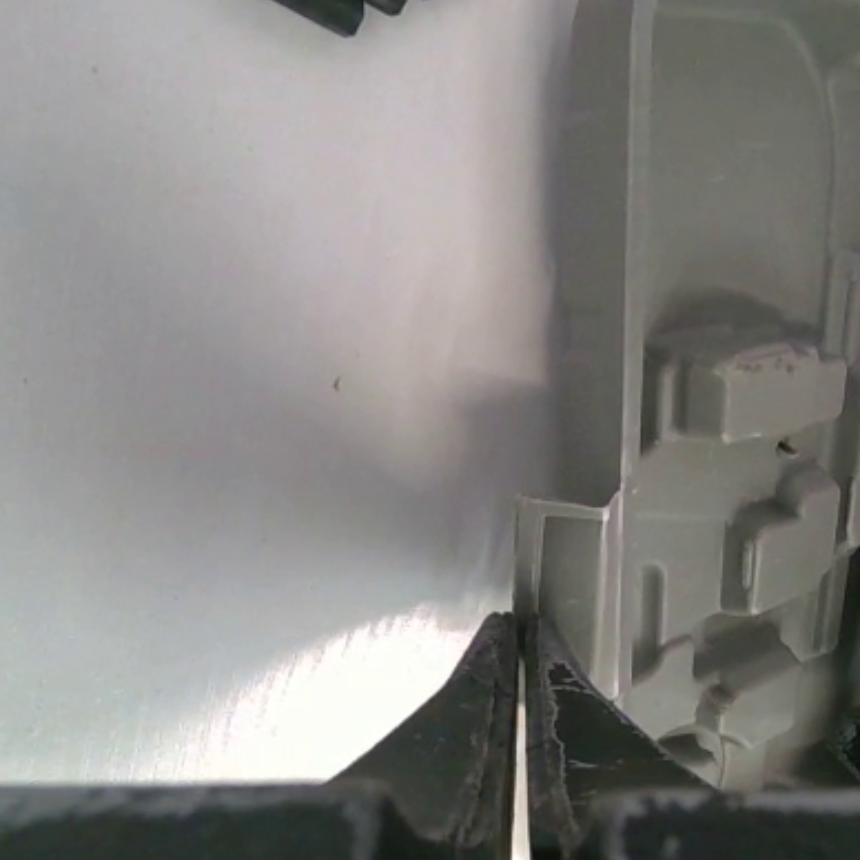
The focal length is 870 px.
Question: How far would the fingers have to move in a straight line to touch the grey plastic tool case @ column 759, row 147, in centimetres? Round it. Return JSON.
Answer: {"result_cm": 10}

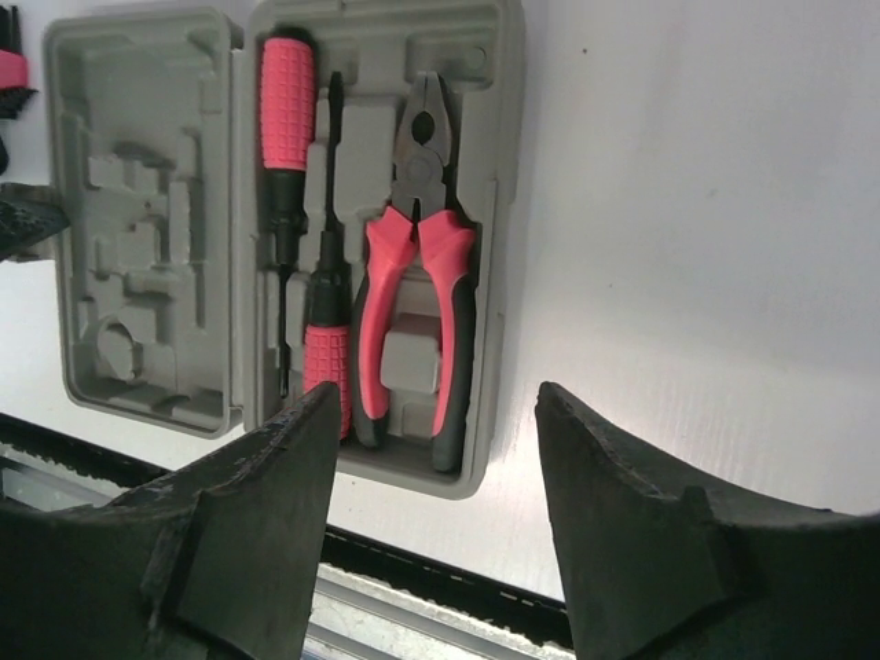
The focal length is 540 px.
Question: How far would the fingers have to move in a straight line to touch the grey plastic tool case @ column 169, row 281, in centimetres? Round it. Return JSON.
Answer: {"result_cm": 20}

